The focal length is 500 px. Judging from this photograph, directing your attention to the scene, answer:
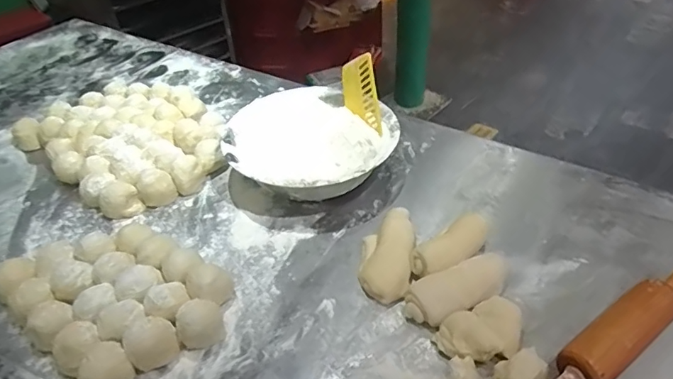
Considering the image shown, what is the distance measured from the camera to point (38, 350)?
24.44 inches

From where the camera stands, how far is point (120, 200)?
780 mm

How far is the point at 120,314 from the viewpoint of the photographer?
585 mm

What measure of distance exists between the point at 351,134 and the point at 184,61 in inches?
24.06

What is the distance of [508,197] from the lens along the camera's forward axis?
784mm

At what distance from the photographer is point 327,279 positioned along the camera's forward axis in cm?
66.6

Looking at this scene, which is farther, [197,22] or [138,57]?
[197,22]

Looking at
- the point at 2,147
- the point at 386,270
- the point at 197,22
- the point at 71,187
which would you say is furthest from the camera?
the point at 197,22

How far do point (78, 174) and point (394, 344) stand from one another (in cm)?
59.6

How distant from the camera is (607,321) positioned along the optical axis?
0.541m

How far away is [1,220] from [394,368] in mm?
657

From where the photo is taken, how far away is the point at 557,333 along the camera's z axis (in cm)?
60.3

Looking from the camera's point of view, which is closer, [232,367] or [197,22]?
[232,367]

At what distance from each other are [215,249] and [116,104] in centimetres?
44.6

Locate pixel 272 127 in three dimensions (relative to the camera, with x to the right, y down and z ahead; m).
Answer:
(-0.110, -0.108, 0.865)

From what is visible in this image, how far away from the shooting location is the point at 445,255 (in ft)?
2.144

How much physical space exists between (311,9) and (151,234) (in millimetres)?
1778

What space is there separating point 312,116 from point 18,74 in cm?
81.4

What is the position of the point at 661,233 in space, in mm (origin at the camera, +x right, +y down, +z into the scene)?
(456, 61, 687)

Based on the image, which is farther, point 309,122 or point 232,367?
point 309,122

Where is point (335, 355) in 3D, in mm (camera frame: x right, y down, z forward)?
(0, 194, 586)

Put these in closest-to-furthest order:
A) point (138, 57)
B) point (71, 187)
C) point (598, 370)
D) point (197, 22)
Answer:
1. point (598, 370)
2. point (71, 187)
3. point (138, 57)
4. point (197, 22)

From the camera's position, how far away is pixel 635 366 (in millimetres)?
560
